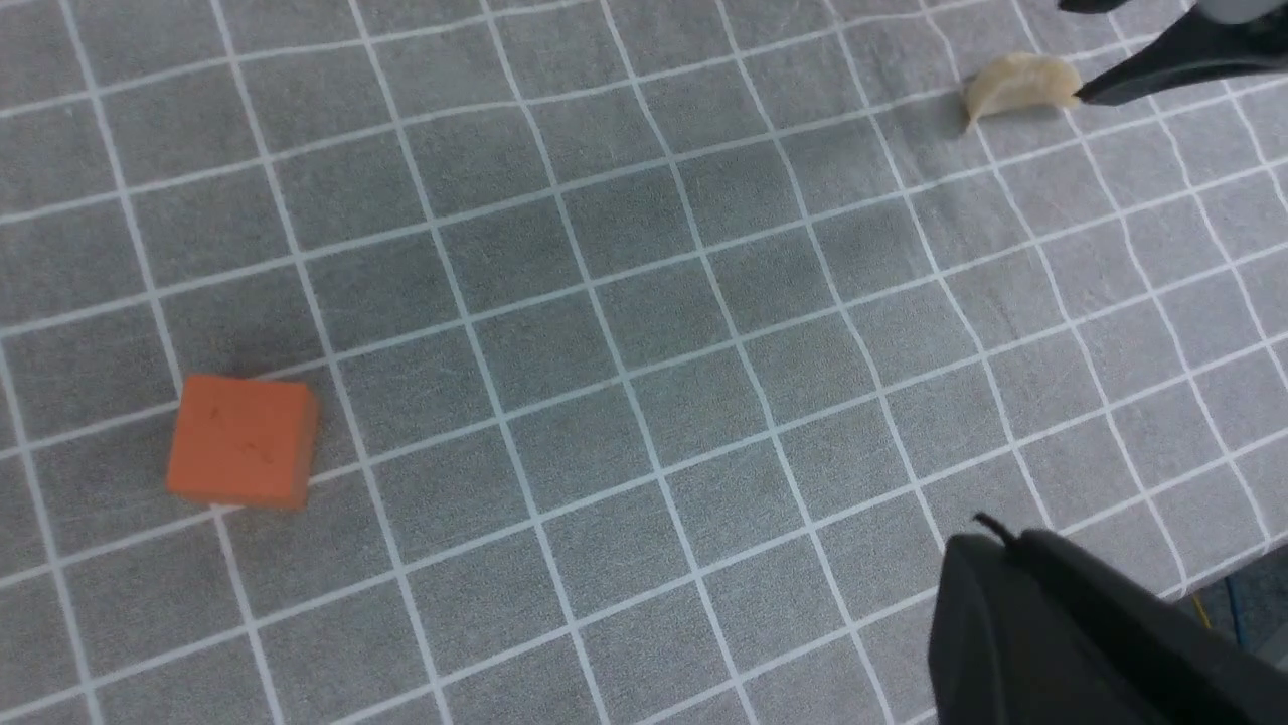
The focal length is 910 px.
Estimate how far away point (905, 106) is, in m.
0.398
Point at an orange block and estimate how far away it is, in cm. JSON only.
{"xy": [248, 419], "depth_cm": 27.3}
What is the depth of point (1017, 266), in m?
0.391
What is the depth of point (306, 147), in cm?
33.1
